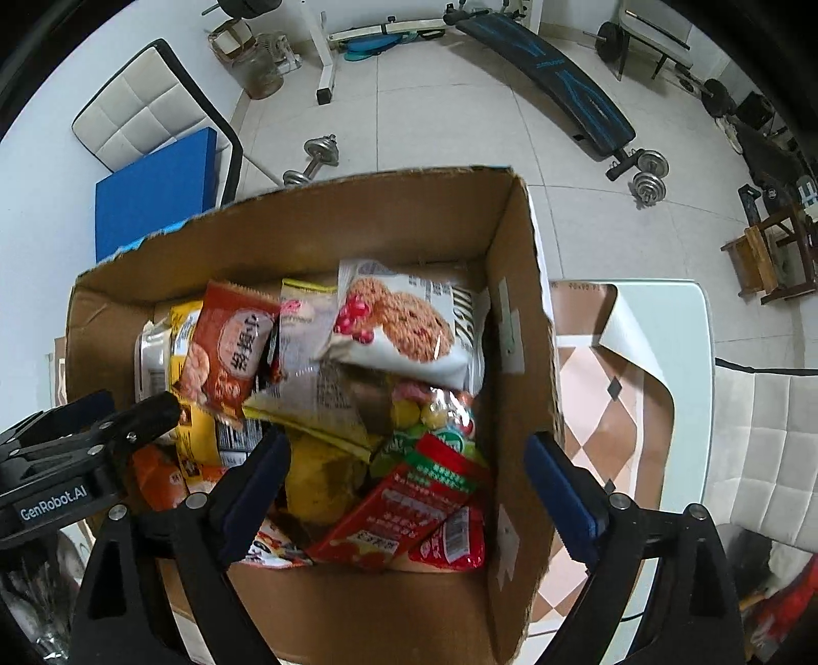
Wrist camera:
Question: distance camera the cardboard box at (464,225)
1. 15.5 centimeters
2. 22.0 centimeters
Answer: 1

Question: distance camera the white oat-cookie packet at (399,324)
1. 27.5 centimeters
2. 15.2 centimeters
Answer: 2

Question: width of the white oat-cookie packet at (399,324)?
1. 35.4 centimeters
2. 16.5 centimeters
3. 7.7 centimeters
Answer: 3

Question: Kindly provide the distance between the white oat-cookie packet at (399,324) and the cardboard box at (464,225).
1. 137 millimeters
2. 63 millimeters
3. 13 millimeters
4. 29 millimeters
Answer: 2

